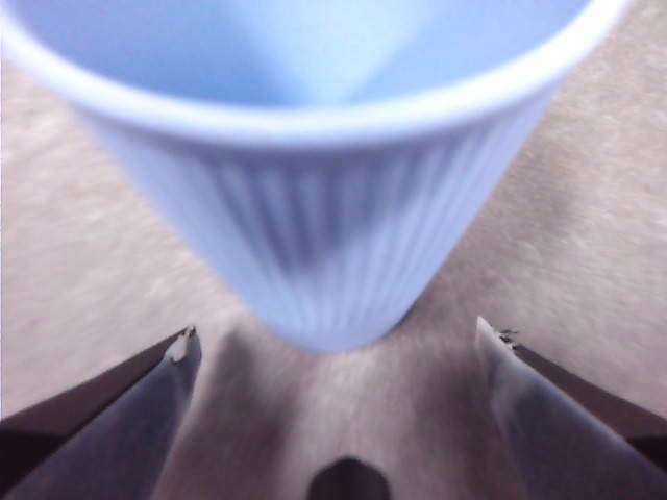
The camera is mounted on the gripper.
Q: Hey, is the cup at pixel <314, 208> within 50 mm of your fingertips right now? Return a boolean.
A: False
